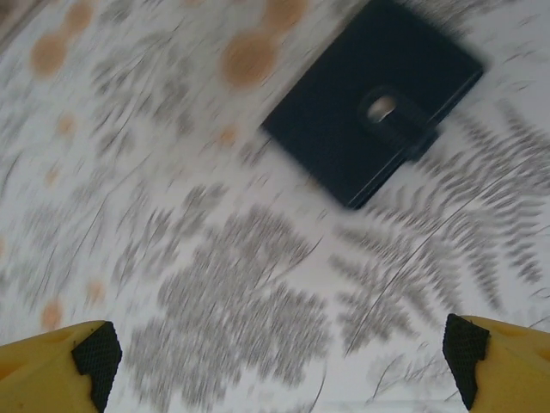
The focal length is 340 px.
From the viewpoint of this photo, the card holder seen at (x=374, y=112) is 17.6 centimeters away.
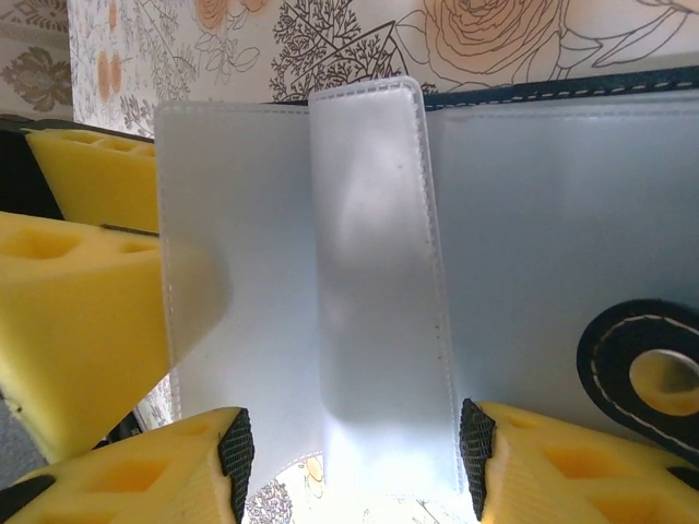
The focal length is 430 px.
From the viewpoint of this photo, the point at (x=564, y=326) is 8.7 centimeters away.
